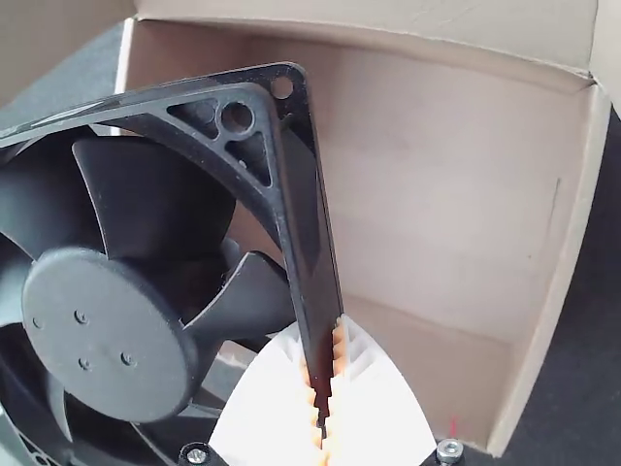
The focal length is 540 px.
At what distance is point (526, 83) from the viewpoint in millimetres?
208

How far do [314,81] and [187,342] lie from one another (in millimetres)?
165

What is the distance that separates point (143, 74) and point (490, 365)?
19.8 cm

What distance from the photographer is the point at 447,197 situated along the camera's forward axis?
0.785ft

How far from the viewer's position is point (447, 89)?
0.23 meters

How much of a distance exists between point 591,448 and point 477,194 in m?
0.15

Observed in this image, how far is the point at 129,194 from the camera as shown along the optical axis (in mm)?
124

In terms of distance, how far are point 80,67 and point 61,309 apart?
25.8cm

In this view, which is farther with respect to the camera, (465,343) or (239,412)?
(465,343)

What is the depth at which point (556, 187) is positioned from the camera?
214 millimetres

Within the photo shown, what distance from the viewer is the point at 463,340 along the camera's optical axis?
247 mm

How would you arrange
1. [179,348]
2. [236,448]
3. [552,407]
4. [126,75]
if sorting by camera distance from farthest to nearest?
[552,407] → [126,75] → [179,348] → [236,448]

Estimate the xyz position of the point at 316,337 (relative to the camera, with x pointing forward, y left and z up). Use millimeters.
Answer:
(129, 0, -22)

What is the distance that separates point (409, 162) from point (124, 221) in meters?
0.15

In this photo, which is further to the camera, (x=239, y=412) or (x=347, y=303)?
(x=347, y=303)

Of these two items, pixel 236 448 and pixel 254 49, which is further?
pixel 254 49

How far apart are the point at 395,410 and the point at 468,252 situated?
14.3 centimetres

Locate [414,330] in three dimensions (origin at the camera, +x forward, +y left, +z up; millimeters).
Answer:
(258, -48, -42)

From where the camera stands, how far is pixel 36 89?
0.35m

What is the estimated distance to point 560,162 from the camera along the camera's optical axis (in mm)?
211

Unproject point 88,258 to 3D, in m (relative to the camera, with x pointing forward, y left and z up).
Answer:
(0.125, 0.058, -0.004)

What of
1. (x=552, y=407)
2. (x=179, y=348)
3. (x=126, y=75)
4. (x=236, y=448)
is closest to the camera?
(x=236, y=448)

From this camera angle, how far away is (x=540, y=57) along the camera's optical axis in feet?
0.44
